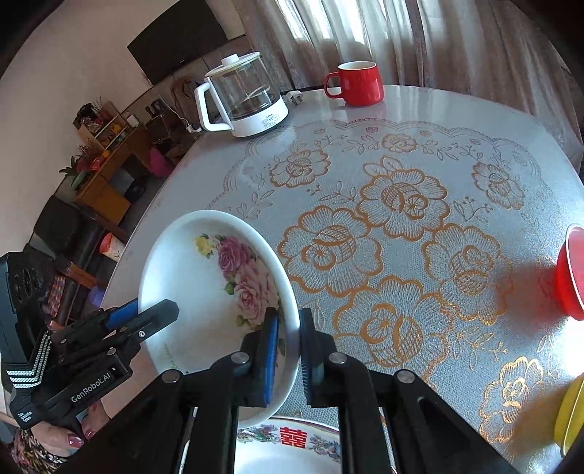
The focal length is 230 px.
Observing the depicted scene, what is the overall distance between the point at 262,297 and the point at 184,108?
7.635 feet

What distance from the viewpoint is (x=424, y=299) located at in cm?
17.4

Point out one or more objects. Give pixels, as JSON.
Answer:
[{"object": "yellow bowl", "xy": [569, 416]}]

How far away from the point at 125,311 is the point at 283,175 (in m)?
0.27

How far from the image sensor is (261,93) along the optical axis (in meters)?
0.35

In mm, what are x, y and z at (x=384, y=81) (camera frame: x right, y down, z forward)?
(651, -1152, 1051)

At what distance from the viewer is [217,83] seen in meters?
0.31

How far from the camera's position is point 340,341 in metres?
0.18

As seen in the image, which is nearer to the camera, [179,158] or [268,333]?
[268,333]

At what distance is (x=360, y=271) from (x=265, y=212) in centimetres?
14.8

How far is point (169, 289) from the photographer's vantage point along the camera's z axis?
0.533 ft

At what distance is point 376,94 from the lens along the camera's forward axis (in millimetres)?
334

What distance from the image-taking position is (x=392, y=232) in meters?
0.22

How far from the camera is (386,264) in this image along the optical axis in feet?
0.67

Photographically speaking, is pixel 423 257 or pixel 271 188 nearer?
pixel 423 257

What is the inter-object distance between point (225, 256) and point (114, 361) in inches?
4.06

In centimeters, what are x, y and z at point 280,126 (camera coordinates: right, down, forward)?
(-1.3, -26.1, 40.5)

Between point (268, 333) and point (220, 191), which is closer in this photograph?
point (268, 333)
